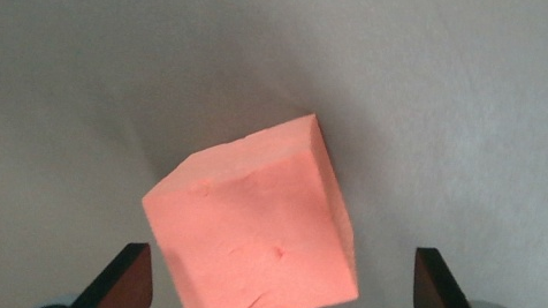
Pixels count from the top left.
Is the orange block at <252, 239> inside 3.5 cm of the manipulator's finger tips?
Yes
